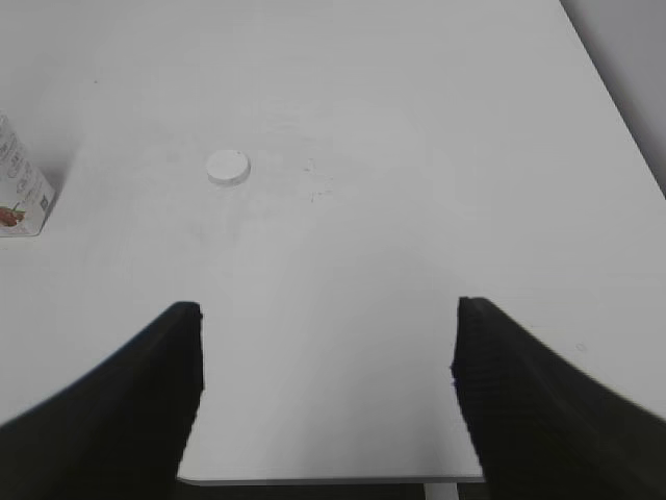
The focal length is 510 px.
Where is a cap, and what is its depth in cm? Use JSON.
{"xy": [229, 168], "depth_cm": 47.5}
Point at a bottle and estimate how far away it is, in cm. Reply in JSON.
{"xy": [20, 193], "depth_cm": 40.9}
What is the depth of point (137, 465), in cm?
8.4
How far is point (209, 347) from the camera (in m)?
0.371
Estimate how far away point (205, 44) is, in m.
0.604
